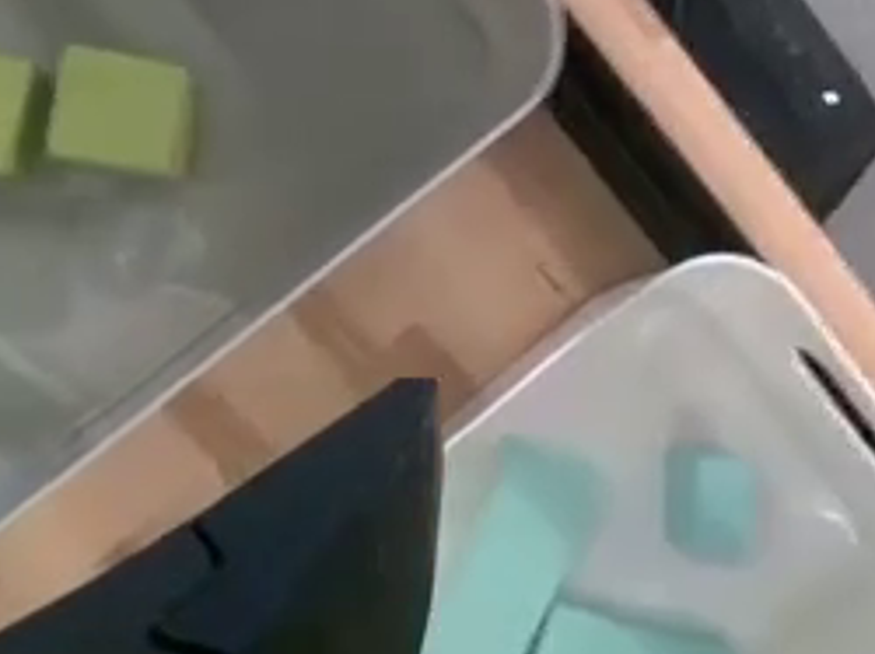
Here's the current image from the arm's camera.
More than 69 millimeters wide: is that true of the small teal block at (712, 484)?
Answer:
No.
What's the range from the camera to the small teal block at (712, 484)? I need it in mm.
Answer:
352
